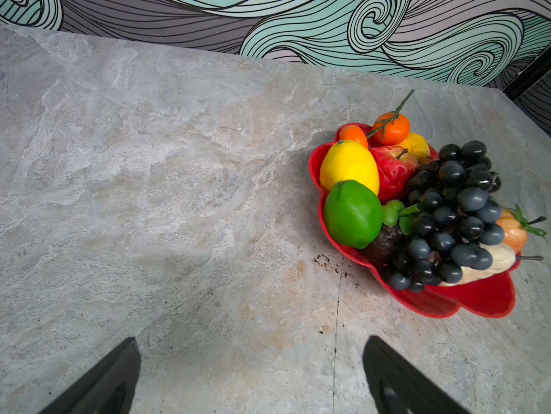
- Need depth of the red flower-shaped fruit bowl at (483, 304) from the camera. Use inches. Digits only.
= 9.9
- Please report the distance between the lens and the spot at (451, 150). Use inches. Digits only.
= 10.6
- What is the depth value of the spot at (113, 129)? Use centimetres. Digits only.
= 30.0
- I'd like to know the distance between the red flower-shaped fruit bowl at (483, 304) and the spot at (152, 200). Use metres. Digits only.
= 0.364
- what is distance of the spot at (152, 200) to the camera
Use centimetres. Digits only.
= 26.0
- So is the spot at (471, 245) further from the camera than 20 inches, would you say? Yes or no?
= No.
